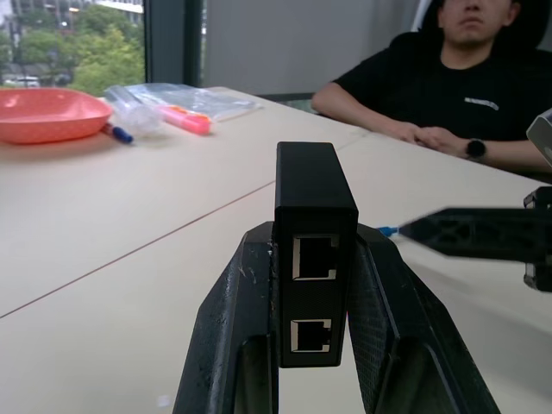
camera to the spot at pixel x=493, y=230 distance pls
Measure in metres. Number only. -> 0.182
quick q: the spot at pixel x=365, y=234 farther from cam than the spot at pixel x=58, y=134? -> no
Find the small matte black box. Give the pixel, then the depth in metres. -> x=312, y=249, 0.083 m
